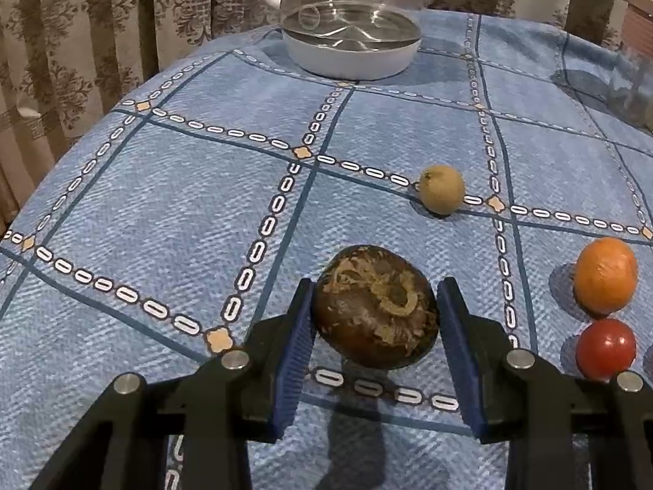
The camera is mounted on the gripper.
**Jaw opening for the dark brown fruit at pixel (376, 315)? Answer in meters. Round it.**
Maybe 0.04m.

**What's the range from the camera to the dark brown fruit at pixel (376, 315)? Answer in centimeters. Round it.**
About 11cm from the camera.

